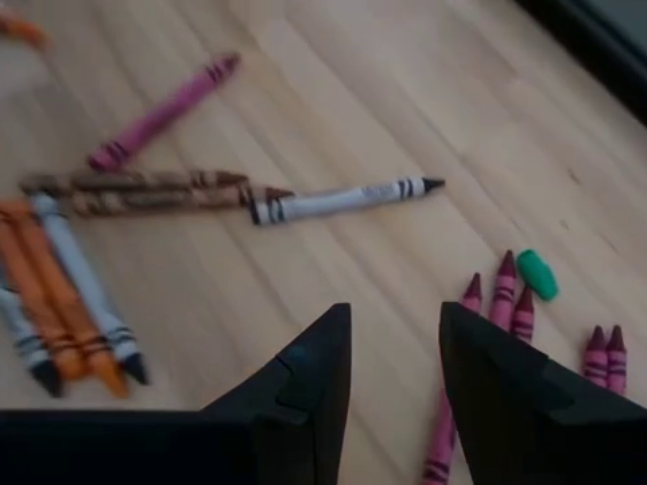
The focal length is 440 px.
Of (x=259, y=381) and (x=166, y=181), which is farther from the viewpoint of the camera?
(x=166, y=181)

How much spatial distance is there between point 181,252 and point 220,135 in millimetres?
61

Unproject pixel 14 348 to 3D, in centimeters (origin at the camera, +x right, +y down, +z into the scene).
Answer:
(-11.3, 3.9, 16.8)

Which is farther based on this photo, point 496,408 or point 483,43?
point 483,43

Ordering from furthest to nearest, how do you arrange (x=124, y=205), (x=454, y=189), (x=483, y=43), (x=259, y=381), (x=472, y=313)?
(x=483, y=43), (x=454, y=189), (x=124, y=205), (x=472, y=313), (x=259, y=381)

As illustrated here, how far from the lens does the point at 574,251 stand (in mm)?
202

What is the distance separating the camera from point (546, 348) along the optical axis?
7.20 inches

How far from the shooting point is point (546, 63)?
0.813 ft

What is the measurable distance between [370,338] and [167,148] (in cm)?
12.5

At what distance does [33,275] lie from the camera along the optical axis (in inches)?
6.80

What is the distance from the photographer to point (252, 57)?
9.09 inches

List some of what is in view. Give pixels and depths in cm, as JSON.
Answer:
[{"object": "pale grey crayon", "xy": [340, 201], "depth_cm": 20.1}]

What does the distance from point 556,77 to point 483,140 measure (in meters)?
0.070

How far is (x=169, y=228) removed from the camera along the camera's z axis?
191 mm

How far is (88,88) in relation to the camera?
215mm

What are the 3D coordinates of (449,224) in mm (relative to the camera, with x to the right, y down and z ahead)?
(59, -9, 202)

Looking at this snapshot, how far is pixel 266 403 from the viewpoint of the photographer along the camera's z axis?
59mm

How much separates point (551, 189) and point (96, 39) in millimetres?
242
